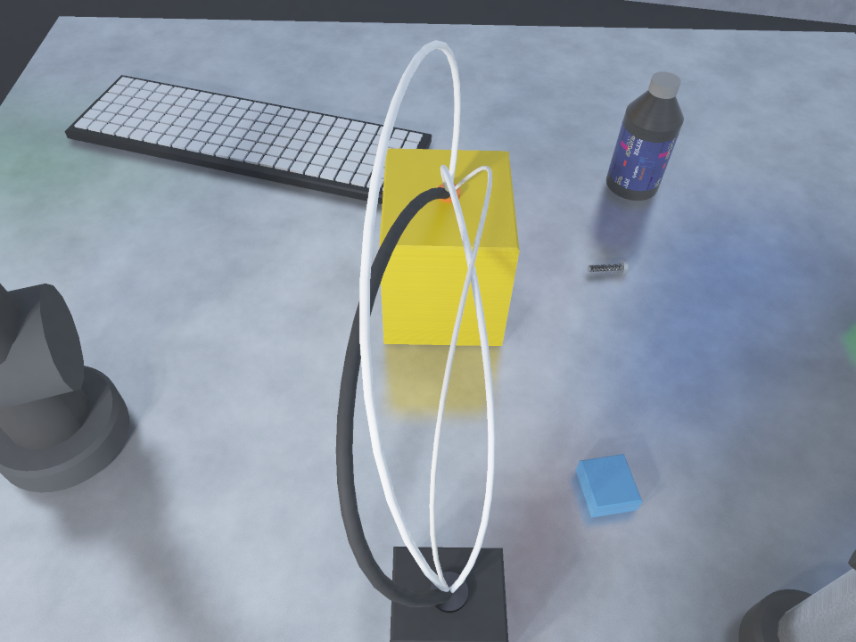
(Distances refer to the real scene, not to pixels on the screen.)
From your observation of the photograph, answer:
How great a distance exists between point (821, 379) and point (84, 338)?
0.71 m

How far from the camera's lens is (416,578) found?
1.536 ft

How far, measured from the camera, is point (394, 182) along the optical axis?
1.984 feet

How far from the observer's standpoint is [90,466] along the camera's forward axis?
557 mm

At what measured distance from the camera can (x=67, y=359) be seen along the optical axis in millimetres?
501

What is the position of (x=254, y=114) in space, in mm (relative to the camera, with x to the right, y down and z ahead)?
(-219, -261, 860)

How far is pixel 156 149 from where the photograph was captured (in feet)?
2.69

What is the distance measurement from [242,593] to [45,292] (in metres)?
0.27

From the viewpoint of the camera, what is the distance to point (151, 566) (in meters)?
0.53

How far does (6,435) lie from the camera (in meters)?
0.55

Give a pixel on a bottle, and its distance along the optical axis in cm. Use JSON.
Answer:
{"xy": [646, 140], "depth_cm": 73.6}

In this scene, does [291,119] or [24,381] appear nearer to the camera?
[24,381]

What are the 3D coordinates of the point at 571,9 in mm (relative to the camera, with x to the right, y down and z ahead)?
(551, -1201, 2619)

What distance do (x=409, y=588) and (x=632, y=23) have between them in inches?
102.02

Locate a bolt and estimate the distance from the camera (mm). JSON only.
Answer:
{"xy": [606, 267], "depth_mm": 719}

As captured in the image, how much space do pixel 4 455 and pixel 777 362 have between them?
690 millimetres

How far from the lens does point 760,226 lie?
30.61 inches

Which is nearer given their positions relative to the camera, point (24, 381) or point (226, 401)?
point (24, 381)
